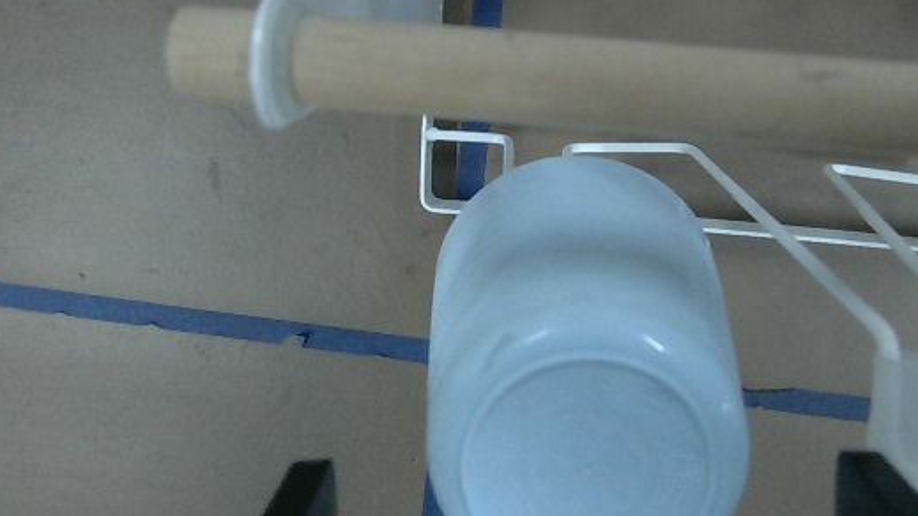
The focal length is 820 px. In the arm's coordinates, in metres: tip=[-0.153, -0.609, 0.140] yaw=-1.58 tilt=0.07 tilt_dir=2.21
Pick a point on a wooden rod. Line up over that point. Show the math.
Wooden rod: at (818, 103)
Going straight down, the gripper lands at: (580, 474)
Error right in the image ≈ 0.032 m
Error up in the image ≈ 0.073 m
Image right, in the arm's axes = (cos(yaw), sin(yaw)) = (cos(-1.58), sin(-1.58)) = (-0.009, -1.000)
Image up, in the arm's axes = (-sin(yaw), cos(yaw)) = (1.000, -0.009)
Move = error right × image right + error up × image up = 0.032 × (-0.009, -1.000) + 0.073 × (1.000, -0.009) = (0.073, -0.033) m
Target = tip + move = (-0.153, -0.609) + (0.073, -0.033) = (-0.080, -0.642) m
Distance to move = √(0.073² + (-0.033)²) = 0.080 m
Lined up before the move (within 0.02 m)? 0.080 ≥ 0.02, so no
